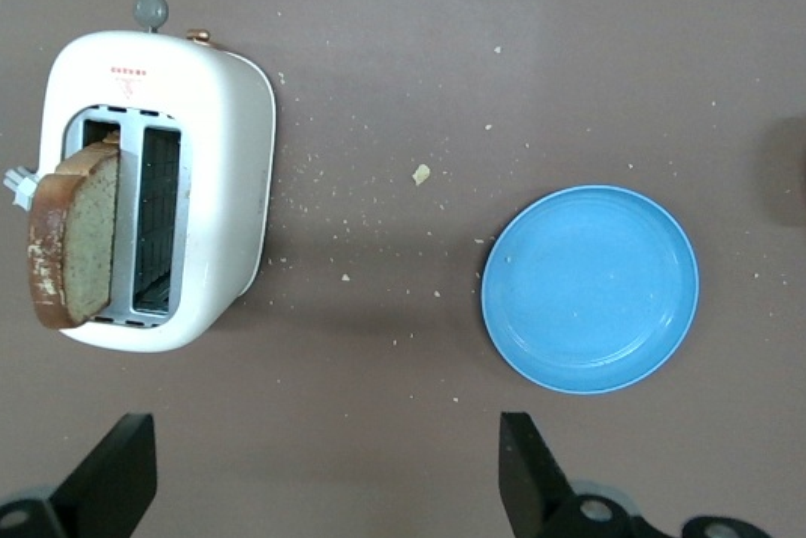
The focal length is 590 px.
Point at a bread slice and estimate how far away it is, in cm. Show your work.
Pixel: (76, 198)
Opposite edges: (65, 327), (76, 154)
Span in the image = sqrt((76 - 65)^2 + (327 - 154)^2) = 173 px
Physical span: about 10.5 cm
Distance = focal length * physical span / span in the image = 590 * 10.5 / 173 = 35.8 cm
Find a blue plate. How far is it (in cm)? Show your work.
Pixel: (591, 281)
Opposite edges: (482, 289), (698, 289)
Span in the image = 698 - 482 = 216 px
Physical span: about 19.6 cm
Distance = focal length * physical span / span in the image = 590 * 19.6 / 216 = 53.5 cm
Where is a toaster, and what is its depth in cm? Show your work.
Pixel: (186, 106)
Opposite edges: (82, 341), (209, 41)
Span in the image = sqrt((209 - 82)^2 + (341 - 41)^2) = 326 px
Physical span: about 22.6 cm
Distance = focal length * physical span / span in the image = 590 * 22.6 / 326 = 40.9 cm
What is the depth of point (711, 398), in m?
0.567
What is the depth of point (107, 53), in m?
0.375
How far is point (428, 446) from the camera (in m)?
0.583
